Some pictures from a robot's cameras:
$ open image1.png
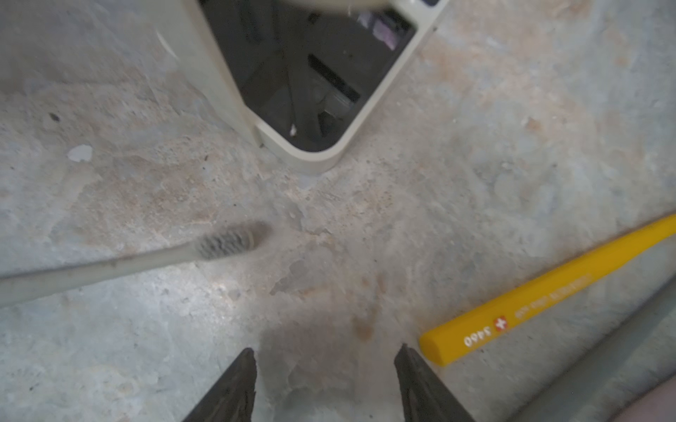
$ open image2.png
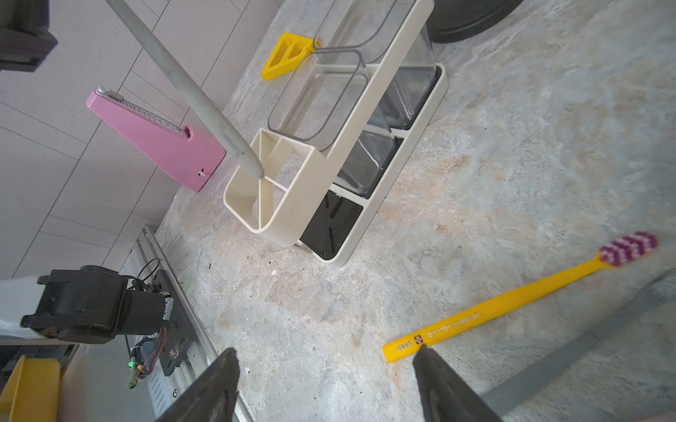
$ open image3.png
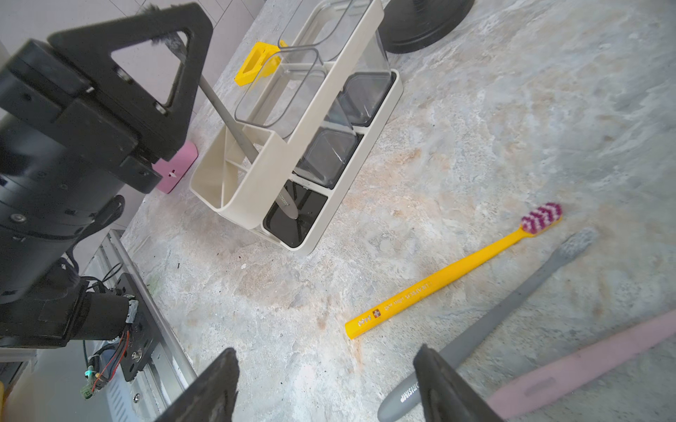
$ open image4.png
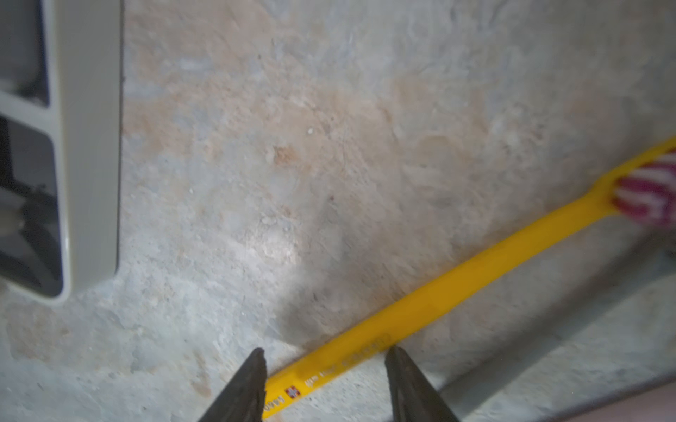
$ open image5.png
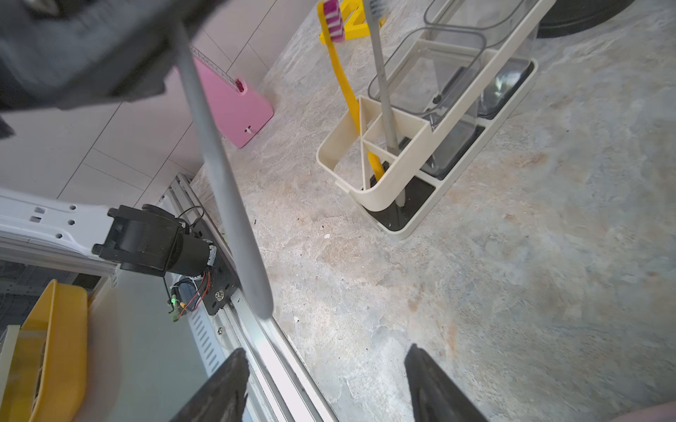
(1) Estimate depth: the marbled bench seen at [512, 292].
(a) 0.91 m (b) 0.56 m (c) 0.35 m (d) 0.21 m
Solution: d
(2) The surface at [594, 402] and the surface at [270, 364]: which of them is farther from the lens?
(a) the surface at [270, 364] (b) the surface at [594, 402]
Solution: a
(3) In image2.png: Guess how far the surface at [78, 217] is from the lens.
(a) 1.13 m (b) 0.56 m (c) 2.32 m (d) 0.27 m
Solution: b
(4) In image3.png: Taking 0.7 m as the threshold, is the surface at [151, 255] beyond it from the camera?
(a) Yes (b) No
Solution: b
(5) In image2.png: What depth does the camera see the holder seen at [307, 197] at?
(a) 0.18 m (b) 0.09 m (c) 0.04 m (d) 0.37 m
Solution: a
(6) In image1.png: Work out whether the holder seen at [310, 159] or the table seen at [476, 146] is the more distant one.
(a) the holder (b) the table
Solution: b
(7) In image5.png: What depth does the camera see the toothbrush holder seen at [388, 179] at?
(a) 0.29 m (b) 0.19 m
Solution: b
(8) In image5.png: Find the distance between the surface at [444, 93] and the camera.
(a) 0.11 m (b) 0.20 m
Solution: b
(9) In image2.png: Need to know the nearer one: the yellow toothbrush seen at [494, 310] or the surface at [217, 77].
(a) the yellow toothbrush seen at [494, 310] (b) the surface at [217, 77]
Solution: a
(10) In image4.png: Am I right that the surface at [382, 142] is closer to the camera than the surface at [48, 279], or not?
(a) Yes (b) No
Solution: a
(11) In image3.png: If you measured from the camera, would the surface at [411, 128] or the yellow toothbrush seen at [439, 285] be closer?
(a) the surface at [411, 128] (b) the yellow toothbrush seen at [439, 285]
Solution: b
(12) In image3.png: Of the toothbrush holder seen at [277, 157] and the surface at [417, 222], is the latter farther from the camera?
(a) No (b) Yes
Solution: b
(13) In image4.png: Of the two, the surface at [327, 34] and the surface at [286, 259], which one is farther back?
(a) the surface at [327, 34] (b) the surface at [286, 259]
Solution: b
